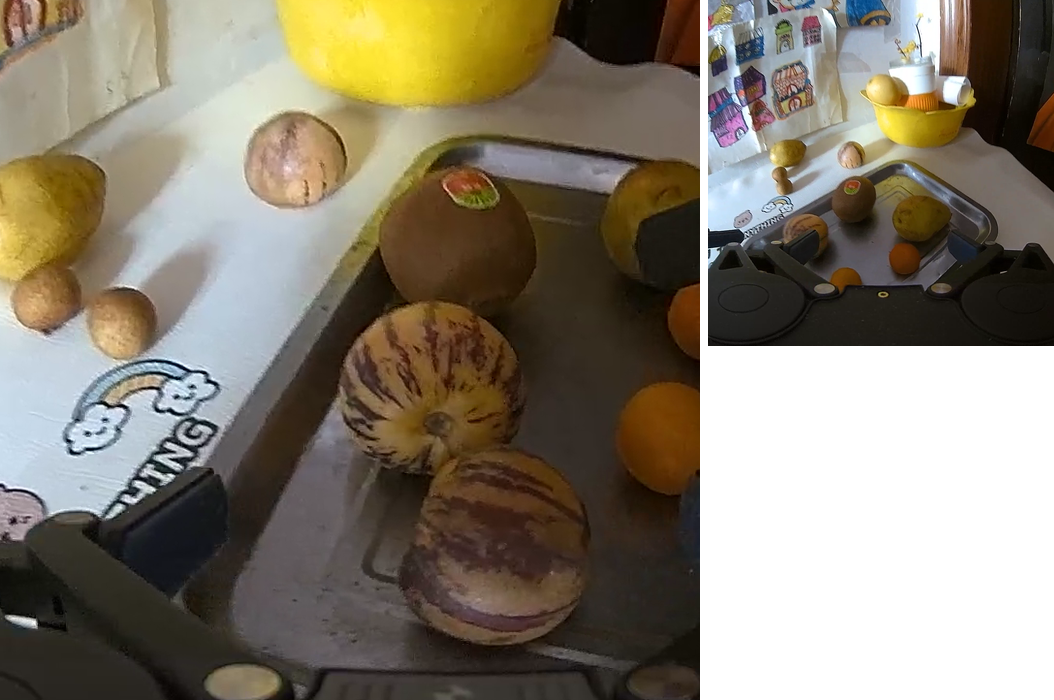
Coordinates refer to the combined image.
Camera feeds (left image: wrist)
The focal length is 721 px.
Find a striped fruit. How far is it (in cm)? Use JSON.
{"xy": [295, 160], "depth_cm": 31.8}
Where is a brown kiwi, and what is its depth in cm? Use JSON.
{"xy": [458, 240], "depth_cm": 25.1}
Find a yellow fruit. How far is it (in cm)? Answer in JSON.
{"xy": [33, 214], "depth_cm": 25.6}
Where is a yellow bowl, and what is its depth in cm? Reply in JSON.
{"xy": [419, 27], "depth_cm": 35.9}
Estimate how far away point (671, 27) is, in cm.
76.1
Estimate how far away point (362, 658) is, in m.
0.17
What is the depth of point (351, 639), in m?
0.17
